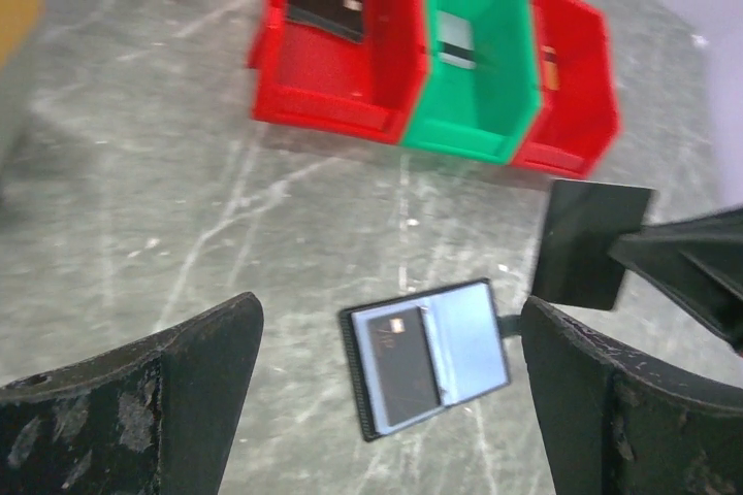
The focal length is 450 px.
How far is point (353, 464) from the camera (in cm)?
33.8
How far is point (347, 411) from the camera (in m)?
0.342
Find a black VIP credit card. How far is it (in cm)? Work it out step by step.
Position in the image: (397, 334)
Endpoints: (394, 314), (415, 417)
Apparent size = sqrt((415 - 394)^2 + (417 - 314)^2) = 105 px
Physical size ≈ 8.5 cm
Depth = focal length * physical size / apparent size = 450 * 8.5 / 105 = 36.4 cm
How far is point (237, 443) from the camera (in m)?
0.300
